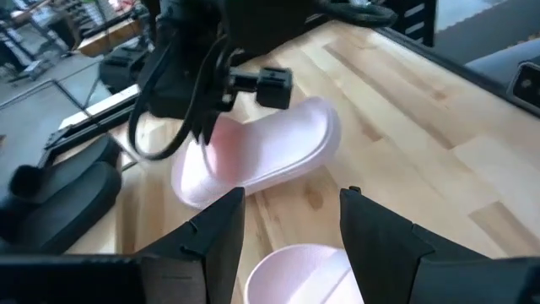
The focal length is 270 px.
Input: If the hand sits mid-frame, which side of it, right or left, has more room to spare because of the black slide at 56,198?
[A] right
[B] left
Output: A
Input: When rendering a z-buffer whose values increase with distance from the camera, which has the larger value, the black slide at 56,198 or the pink slide at 305,274?
[A] the pink slide
[B] the black slide
Output: B
Input: From the camera's view, which way should the black slide at 56,198 not be slid if it is meant to get closer to the pink slide at 305,274 sideways: left or right?
[A] left
[B] right
Output: A
Input: To make 'the pink slide at 305,274 is ___ the camera than the black slide at 56,198' true, which would you put in the blank, farther from or closer to?
[A] closer to
[B] farther from
Output: A
Input: Counting pixel rows from the top of the image, which of the black slide at 56,198 or the pink slide at 305,274 has the higher row index?
[A] the black slide
[B] the pink slide
Output: B
